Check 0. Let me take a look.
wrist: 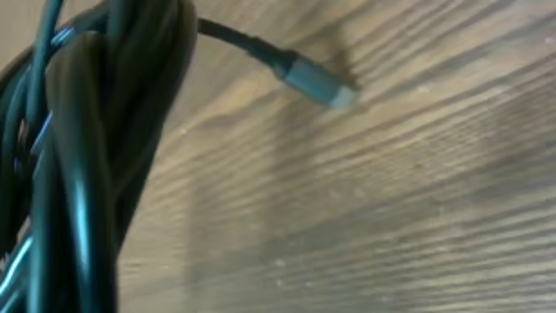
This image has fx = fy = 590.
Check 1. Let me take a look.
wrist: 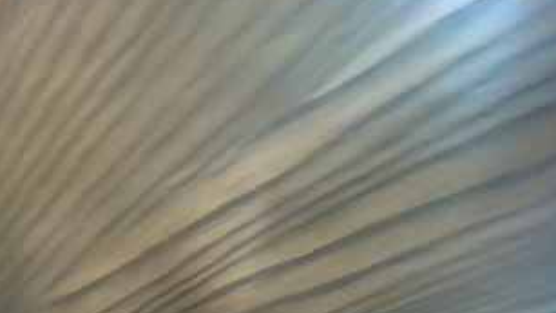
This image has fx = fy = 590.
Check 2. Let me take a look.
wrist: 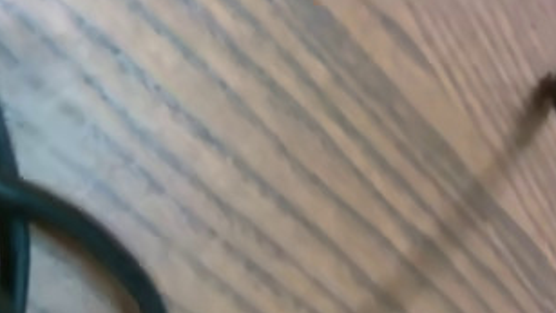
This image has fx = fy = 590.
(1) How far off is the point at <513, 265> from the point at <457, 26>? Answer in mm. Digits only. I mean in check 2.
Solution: 76
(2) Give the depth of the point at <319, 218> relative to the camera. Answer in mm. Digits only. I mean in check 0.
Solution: 251
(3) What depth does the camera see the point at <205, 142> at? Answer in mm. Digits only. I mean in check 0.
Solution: 300
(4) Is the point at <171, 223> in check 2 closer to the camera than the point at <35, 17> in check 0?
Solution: Yes.
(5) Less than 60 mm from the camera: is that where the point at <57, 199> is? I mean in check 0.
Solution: No.
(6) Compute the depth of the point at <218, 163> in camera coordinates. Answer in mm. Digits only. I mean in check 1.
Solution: 170
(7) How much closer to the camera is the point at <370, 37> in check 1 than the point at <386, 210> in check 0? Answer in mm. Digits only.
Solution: 79
